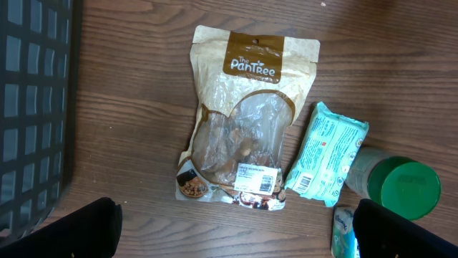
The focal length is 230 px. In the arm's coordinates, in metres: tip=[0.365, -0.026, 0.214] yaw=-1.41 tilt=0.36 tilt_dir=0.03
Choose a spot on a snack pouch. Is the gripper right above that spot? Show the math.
Snack pouch: pixel (255, 70)
Going straight down, the gripper lands at: (221, 141)
Gap right in the image ≈ 0.038 m
Gap up in the image ≈ 0.086 m
Image right, in the arm's axes = (cos(yaw), sin(yaw)) = (cos(-1.41), sin(-1.41)) = (0.160, -0.987)
Image up, in the arm's axes = (-sin(yaw), cos(yaw)) = (0.987, 0.160)
Move = gap right × image right + gap up × image up = 0.038 × (0.160, -0.987) + 0.086 × (0.987, 0.160) = (0.091, -0.024) m
New position = tip + move = (0.365, -0.026) + (0.091, -0.024) = (0.456, -0.050) m
Length of the move = √(0.091² + (-0.024)²) = 0.094 m
Lined up (within 0.02 m)? 0.094 ≥ 0.02, so no
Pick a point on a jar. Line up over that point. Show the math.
Jar: pixel (391, 179)
Going straight down, the gripper lands at: (221, 141)
Gap right in the image ≈ 0.178 m
Gap up in the image ≈ -0.031 m
Image right, in the arm's axes = (cos(yaw), sin(yaw)) = (cos(-1.41), sin(-1.41)) = (0.160, -0.987)
Image up, in the arm's axes = (-sin(yaw), cos(yaw)) = (0.987, 0.160)
Move = gap right × image right + gap up × image up = 0.178 × (0.160, -0.987) + (-0.031) × (0.987, 0.160) = (-0.002, -0.181) m
New position = tip + move = (0.365, -0.026) + (-0.002, -0.181) = (0.363, -0.207) m
Length of the move = √((-0.002)² + (-0.181)²) = 0.181 m
Lined up before moving (within 0.02 m)? 0.181 ≥ 0.02, so no
